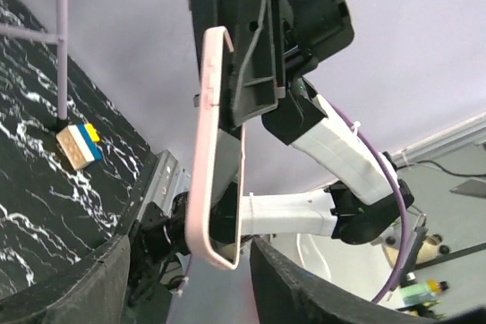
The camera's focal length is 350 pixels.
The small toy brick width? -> 2.5 inches or so.
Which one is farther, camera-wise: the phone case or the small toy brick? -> Probably the small toy brick.
